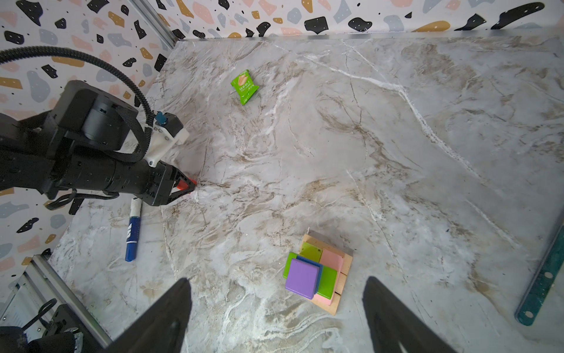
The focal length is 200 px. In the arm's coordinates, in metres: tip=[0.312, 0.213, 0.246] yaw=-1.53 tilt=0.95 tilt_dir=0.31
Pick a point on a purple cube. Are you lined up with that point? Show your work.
Purple cube: at (300, 282)
Going straight down, the gripper lands at: (317, 279)
Gap right in the picture ~ -0.017 m
Gap up in the picture ~ -0.003 m
Picture right, in the arm's axes = (cos(yaw), sin(yaw)) = (cos(-1.53), sin(-1.53)) = (0.041, -0.999)
Picture up, in the arm's axes = (-sin(yaw), cos(yaw)) = (0.999, 0.041)
Move = gap right * picture right + gap up * picture up = -0.017 * (0.041, -0.999) + (-0.003) * (0.999, 0.041) = (-0.004, 0.017) m
New position = tip + move = (0.312, 0.213) + (-0.004, 0.017) = (0.308, 0.230) m
Distance to move = sqrt((-0.004)**2 + 0.017**2) = 0.017 m
Lined up (within 0.02 m)? 0.017 < 0.02, so yes
